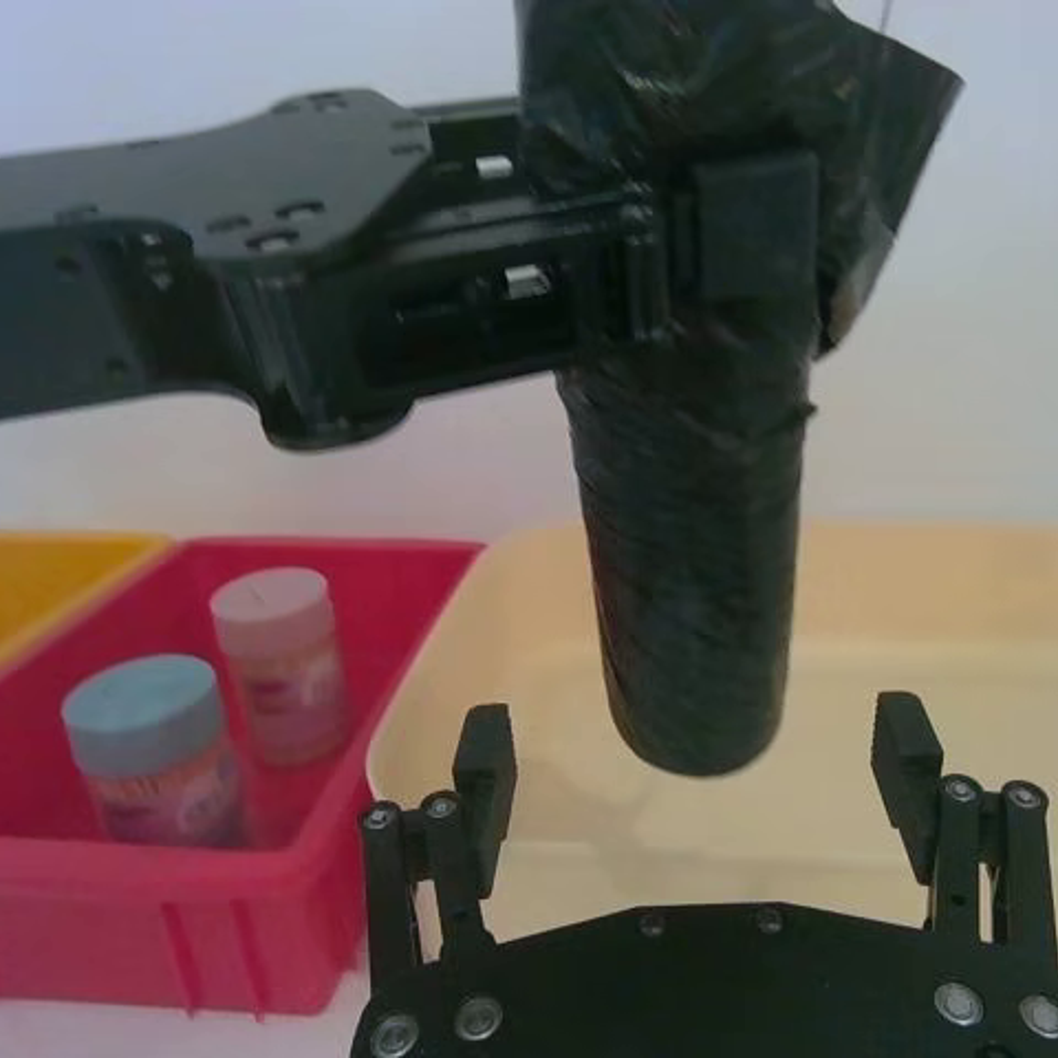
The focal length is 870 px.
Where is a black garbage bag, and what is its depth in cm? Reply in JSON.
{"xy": [640, 89], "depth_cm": 12.3}
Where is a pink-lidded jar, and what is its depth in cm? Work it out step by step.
Pixel: (272, 616)
Endpoints: (263, 572), (307, 761)
Size in the image = √((307 - 263)² + (761 - 572)²) = 194 px
True size ≈ 9.0 cm
Depth = focal length · true size / size in the image = 870 · 9.0 / 194 = 40.4 cm
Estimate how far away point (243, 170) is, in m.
0.128
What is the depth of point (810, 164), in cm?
12.9
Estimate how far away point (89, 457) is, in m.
0.536
